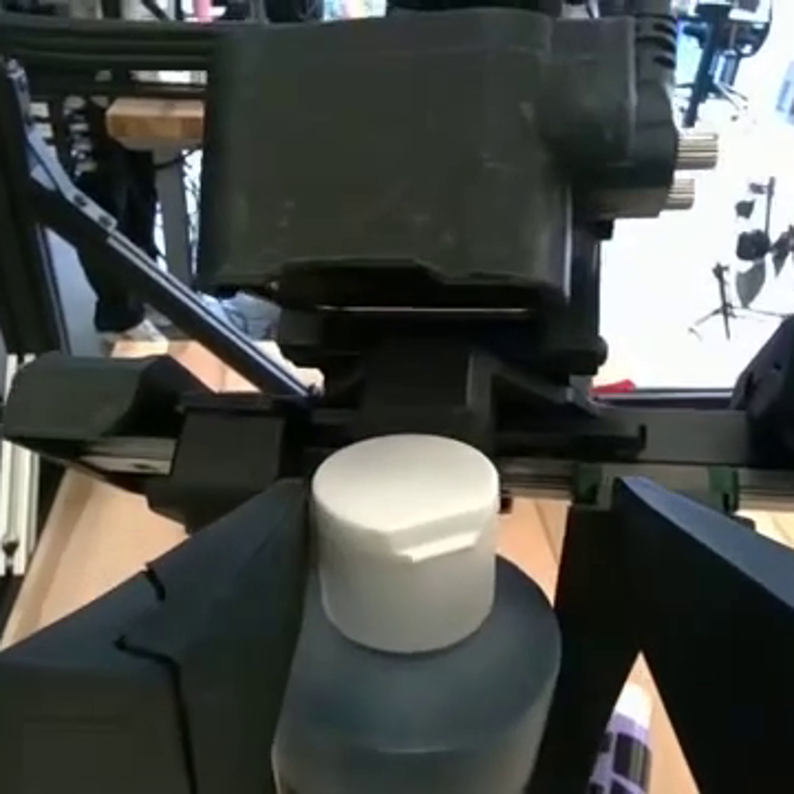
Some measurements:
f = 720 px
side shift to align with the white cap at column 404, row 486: 1.1 cm left
